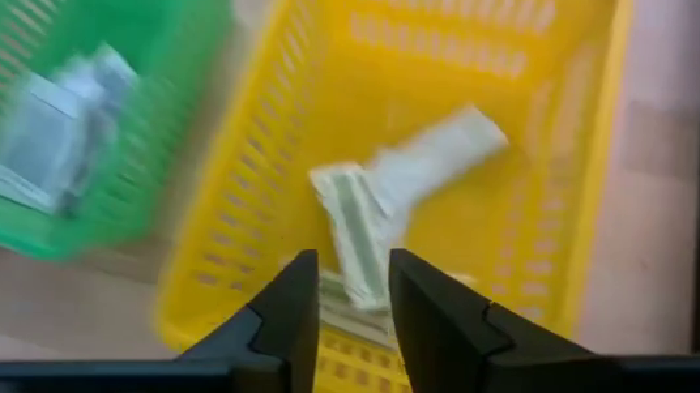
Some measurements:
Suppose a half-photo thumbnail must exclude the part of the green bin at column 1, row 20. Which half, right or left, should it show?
right
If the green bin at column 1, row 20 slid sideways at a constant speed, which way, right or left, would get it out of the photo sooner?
left
